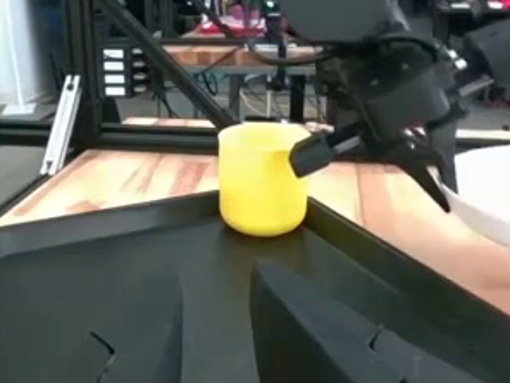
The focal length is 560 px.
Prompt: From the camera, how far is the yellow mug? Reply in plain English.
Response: That's 20.0 inches.

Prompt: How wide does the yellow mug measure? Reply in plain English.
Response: Somewhere near 2.9 inches.

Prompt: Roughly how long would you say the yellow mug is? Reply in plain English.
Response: 4.4 inches, roughly.

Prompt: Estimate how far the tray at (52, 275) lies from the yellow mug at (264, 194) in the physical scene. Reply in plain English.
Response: About 7.9 inches, straight-line.

